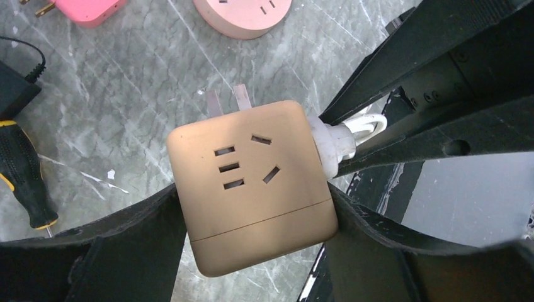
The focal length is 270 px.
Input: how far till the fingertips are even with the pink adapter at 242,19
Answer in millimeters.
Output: 177mm.
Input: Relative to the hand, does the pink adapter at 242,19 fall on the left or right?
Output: Left.
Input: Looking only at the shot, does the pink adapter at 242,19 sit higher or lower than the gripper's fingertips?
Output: Higher.
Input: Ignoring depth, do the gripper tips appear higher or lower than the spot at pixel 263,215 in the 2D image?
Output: Higher.
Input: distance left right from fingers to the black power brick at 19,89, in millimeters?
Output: Left 170mm.
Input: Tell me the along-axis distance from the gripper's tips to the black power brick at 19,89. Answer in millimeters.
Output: 73mm.
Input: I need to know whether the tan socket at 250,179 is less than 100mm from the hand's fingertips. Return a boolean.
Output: True
